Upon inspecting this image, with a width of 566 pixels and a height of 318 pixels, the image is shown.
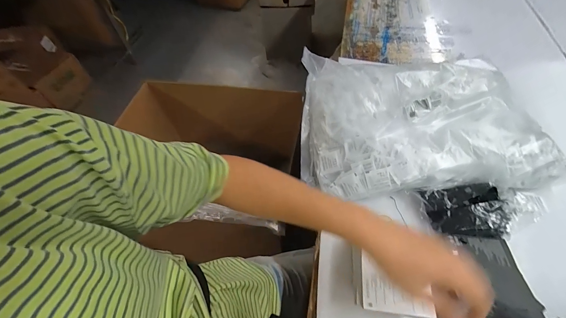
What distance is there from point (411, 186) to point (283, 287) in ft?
0.957

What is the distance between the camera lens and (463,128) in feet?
1.609

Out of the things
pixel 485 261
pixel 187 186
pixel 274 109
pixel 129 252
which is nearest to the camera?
pixel 129 252

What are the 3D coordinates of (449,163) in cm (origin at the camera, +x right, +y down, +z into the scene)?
(28.4, 0.7, 44.2)

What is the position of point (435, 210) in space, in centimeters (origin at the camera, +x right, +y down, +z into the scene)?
(26.1, 8.7, 44.2)

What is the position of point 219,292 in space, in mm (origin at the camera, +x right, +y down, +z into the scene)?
(-89, 189, 372)

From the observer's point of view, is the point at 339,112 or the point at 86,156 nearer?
the point at 86,156

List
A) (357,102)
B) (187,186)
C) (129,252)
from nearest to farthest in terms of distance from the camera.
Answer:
(129,252) → (187,186) → (357,102)

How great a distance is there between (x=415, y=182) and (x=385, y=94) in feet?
0.642

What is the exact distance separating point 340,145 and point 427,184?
0.546ft

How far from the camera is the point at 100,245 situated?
205 mm

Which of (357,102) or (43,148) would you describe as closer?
(43,148)

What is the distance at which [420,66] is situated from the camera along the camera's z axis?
605mm

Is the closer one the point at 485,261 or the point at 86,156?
the point at 86,156

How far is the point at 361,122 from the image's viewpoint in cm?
48.6

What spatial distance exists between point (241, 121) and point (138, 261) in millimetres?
872

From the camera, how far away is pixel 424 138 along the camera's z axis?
46.8 cm

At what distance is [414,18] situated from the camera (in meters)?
0.905

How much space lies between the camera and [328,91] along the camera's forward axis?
56.6 centimetres

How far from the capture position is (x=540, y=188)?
0.472 m

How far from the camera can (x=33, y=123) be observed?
0.544 feet

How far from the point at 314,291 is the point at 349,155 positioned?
0.231m

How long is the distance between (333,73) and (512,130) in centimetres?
36.0
